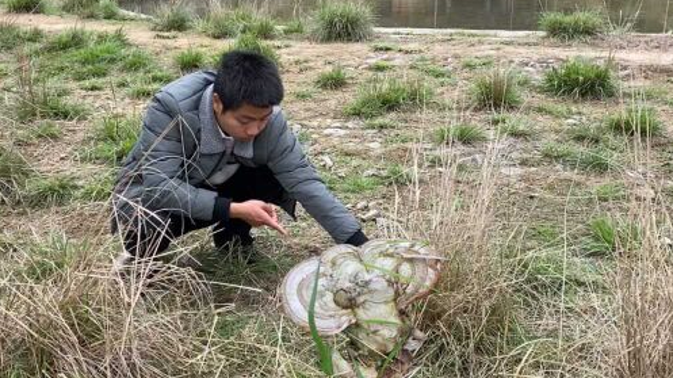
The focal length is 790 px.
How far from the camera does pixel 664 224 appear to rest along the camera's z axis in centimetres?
233

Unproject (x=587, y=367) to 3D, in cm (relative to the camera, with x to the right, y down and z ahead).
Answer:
(59, 42, 189)

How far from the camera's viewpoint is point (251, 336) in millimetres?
2151

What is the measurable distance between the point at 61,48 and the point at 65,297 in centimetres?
469

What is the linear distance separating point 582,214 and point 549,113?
1.43 meters

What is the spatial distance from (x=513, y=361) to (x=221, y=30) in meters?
5.38

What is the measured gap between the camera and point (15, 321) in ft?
6.05

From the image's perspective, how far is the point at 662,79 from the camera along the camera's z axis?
513 centimetres

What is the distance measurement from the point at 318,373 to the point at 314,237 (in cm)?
100

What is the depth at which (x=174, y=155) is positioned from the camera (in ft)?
7.74

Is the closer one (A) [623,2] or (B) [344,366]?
(B) [344,366]

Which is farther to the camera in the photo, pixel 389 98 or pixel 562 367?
pixel 389 98

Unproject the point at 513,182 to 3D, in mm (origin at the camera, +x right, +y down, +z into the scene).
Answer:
(747, -29, 3354)

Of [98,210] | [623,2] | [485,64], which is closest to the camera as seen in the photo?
[98,210]

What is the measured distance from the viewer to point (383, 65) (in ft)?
18.2

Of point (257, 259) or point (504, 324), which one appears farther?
point (257, 259)

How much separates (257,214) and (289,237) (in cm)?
71

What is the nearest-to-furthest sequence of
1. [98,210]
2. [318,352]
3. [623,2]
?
1. [318,352]
2. [98,210]
3. [623,2]

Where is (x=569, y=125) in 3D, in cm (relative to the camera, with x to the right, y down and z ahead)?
(121, -33, 412)

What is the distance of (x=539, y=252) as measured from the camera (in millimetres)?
2519

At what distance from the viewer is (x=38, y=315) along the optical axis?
6.08 ft

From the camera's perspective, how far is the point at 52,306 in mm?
1847

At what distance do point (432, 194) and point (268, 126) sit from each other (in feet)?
1.77
